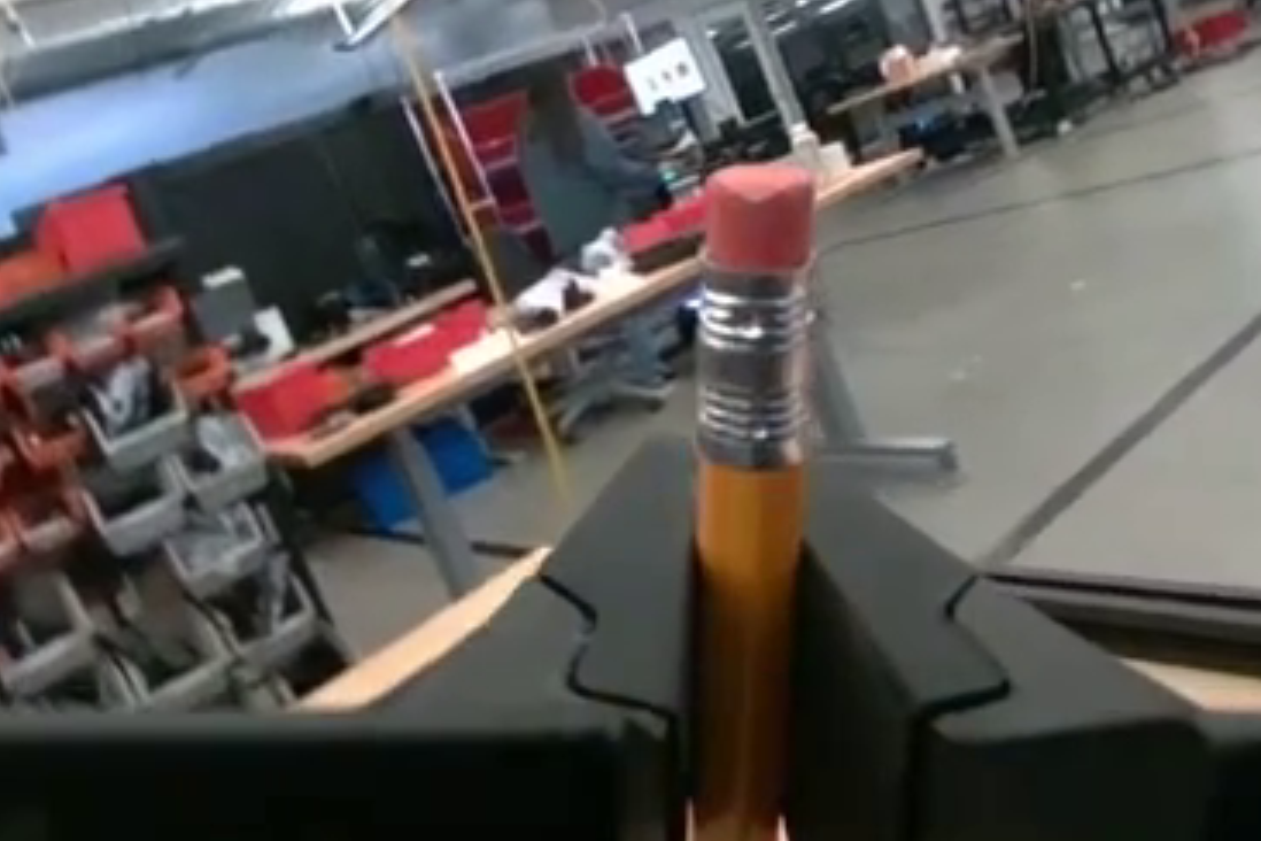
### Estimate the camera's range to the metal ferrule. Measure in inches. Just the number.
2.9

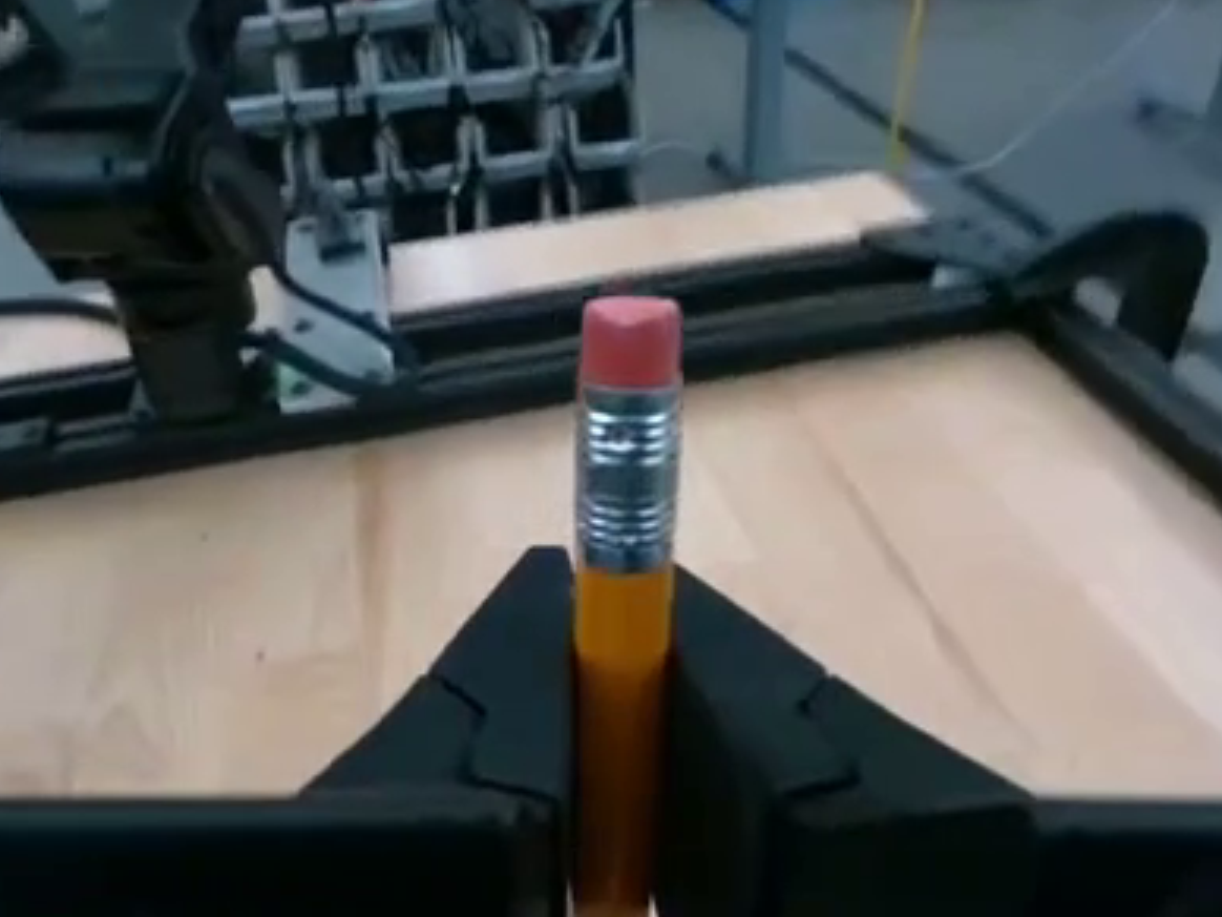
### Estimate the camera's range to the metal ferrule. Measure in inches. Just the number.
3.0

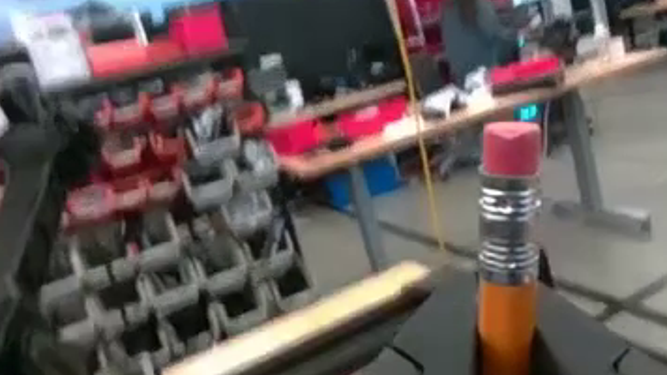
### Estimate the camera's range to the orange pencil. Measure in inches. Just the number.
3.0

